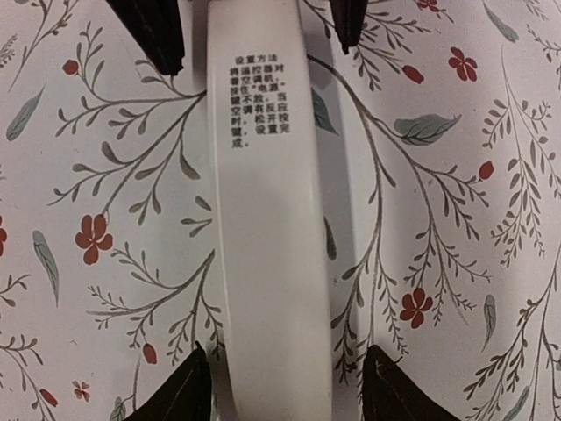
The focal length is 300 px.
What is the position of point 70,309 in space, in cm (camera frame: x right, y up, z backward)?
(-8.5, -4.0, -9.4)

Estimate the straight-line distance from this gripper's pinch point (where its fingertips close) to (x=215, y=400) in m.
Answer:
0.033

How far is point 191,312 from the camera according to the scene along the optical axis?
9.6cm

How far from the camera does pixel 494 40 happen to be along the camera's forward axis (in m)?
0.107

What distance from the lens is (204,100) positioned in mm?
101

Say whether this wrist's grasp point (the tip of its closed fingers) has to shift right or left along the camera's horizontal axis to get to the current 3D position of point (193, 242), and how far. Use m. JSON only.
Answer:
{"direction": "left", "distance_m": 0.031}

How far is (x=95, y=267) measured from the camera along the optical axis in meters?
0.096

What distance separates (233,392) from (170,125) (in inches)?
3.53

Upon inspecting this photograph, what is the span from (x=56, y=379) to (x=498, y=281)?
0.645ft

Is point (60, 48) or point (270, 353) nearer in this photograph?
point (270, 353)

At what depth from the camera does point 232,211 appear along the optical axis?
0.243 feet

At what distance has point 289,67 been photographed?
75 mm

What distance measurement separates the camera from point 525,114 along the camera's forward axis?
105 mm

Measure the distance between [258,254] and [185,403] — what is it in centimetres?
4.8

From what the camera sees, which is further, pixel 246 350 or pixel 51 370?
pixel 51 370

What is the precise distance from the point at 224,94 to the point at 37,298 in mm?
114

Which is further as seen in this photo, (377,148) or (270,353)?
(377,148)

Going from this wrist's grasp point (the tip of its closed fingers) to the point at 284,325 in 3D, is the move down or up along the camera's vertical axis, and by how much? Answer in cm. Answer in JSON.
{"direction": "up", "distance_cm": 2.3}

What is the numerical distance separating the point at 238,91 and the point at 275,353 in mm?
69

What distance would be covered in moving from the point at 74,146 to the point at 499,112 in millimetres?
180

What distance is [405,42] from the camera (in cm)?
10.4

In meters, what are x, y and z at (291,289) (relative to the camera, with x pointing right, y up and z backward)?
(0.002, -0.020, -0.072)

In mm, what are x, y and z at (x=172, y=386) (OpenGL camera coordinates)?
(-30, -48, -68)

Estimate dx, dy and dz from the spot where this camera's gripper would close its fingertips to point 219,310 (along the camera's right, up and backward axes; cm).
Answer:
(-2.3, 1.7, -0.3)

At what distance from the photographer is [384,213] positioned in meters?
0.100
